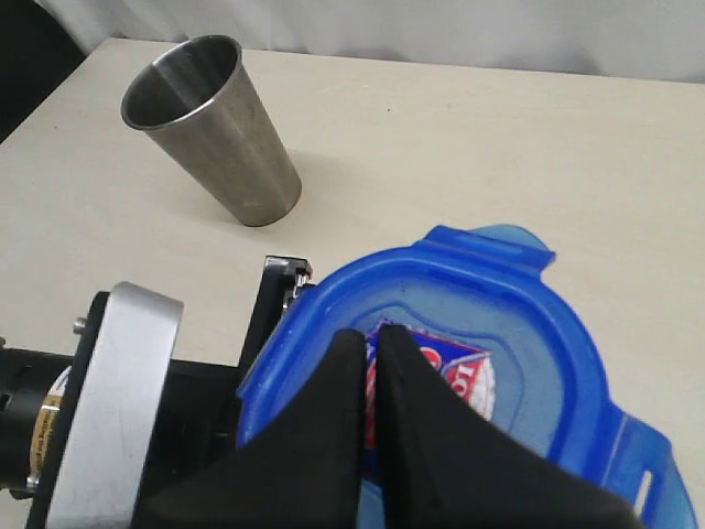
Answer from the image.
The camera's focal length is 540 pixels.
[request] What depth does the camera see the blue lid at pixel [485, 289] at?
A: 129 millimeters B: 265 millimeters
[reply] A
[request] Compute the depth of the spot at pixel [576, 73] in camera coordinates.
A: 425 millimeters B: 209 millimeters C: 103 millimeters
[reply] A
[request] Check which of the spot at pixel [653, 103] and the spot at pixel [263, 464] is farther from the camera.
A: the spot at pixel [263, 464] B: the spot at pixel [653, 103]
[reply] B
[request] Which is the more faraway one, the spot at pixel [78, 86] or the spot at pixel [280, 244]?
A: the spot at pixel [78, 86] B: the spot at pixel [280, 244]
[reply] A
[request] i need the depth for the spot at pixel [305, 119]
A: 494 millimeters B: 224 millimeters
[reply] A
[request] How distant is the spot at pixel [305, 119] from the blue lid at pixel [485, 289]?
A: 749 millimeters B: 1429 millimeters C: 392 millimeters D: 2729 millimeters
[reply] C
[request] depth from camera for the spot at pixel [461, 168]
A: 1805 millimeters B: 3842 millimeters C: 848 millimeters D: 398 millimeters
[reply] D
